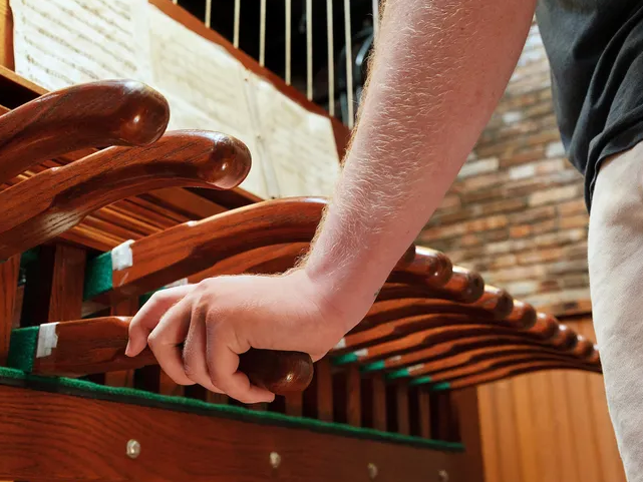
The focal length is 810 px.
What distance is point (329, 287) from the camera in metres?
0.64

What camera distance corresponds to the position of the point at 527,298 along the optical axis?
2472 mm

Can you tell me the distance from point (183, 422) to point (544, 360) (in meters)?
0.99

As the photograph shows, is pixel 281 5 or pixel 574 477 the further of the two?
pixel 281 5

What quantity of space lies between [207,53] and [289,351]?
1.27 meters

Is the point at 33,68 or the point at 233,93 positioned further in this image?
the point at 233,93

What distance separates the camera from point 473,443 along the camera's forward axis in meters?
2.17

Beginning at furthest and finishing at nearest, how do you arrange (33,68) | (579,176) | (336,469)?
(579,176) → (336,469) → (33,68)

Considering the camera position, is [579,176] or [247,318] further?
[579,176]

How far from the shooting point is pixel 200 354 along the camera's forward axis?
663 millimetres

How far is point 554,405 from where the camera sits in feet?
7.44

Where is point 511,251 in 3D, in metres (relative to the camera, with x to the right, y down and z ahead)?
(0.59, 0.03, 2.57)

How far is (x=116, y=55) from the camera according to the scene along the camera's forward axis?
4.89 feet

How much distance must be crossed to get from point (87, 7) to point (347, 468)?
1.02m

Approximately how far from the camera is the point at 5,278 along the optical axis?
1024mm

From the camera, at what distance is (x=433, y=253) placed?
110cm

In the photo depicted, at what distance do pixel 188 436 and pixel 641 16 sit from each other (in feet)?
2.73

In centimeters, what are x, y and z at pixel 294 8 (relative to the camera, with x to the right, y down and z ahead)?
(-12, -101, 349)

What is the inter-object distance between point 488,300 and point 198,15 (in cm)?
257

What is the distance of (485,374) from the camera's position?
80.7 inches

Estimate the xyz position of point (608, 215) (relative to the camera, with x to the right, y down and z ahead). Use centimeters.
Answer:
(27, -2, 79)

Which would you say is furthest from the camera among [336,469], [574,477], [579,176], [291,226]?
[579,176]

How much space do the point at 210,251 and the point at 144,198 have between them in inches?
11.5
